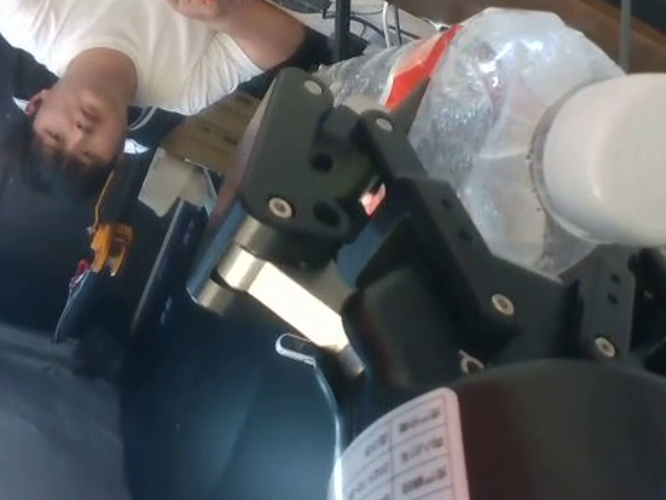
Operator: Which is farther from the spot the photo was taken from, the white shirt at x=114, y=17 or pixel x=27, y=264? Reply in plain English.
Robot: Pixel x=27, y=264 lies farther out.
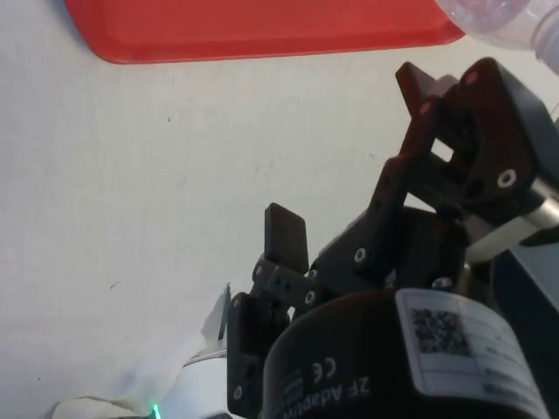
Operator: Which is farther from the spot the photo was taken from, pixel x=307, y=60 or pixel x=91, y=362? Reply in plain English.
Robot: Pixel x=91, y=362 lies farther out.
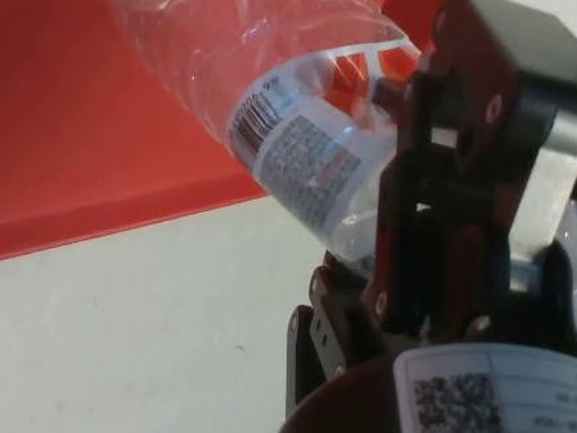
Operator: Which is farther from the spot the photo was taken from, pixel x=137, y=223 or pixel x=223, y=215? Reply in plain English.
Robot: Pixel x=223, y=215 lies farther out.
